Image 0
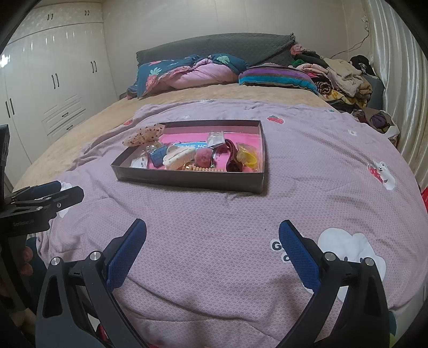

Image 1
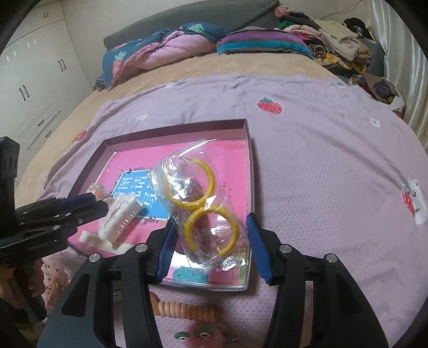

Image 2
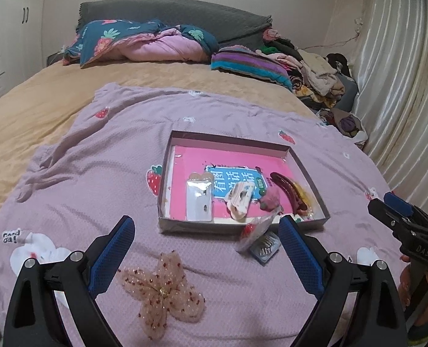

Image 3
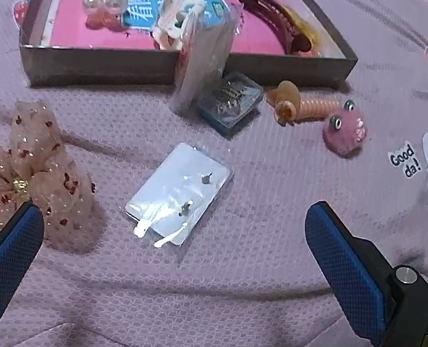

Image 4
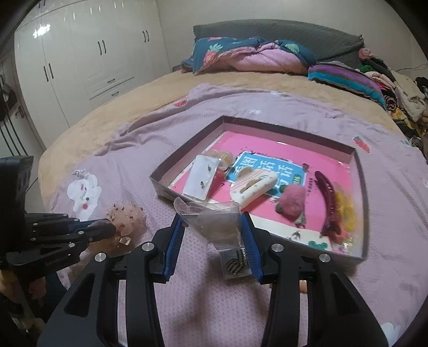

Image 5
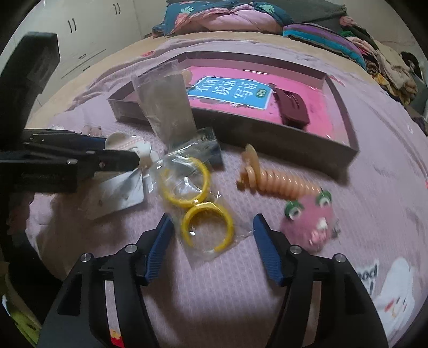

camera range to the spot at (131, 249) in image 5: 7.3 cm
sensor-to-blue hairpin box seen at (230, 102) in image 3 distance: 23.8 cm
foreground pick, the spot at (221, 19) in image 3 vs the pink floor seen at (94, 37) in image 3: The spot at (221, 19) in image 3
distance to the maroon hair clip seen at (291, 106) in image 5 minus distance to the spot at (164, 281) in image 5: 6.2 cm
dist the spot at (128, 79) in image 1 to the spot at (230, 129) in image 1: 121.4 cm
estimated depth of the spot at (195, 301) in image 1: 12.9 cm
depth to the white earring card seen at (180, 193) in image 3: 19.8 cm
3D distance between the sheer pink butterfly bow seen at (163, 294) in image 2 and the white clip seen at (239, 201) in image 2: 18.4 cm
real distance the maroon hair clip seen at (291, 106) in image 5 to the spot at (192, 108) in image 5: 10.7 cm
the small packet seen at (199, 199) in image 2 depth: 29.3 cm
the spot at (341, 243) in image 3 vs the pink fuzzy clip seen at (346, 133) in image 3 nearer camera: The spot at (341, 243) in image 3
